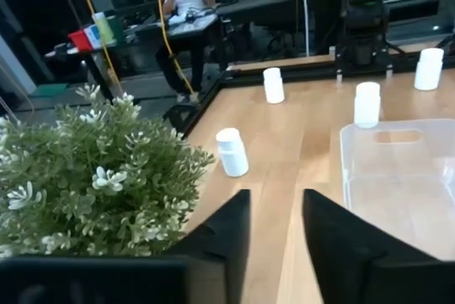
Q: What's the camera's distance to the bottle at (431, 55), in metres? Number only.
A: 0.51
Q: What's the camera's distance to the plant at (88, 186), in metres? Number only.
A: 0.20
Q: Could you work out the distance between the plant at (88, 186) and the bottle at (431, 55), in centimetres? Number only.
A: 61
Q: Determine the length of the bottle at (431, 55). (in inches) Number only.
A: 3
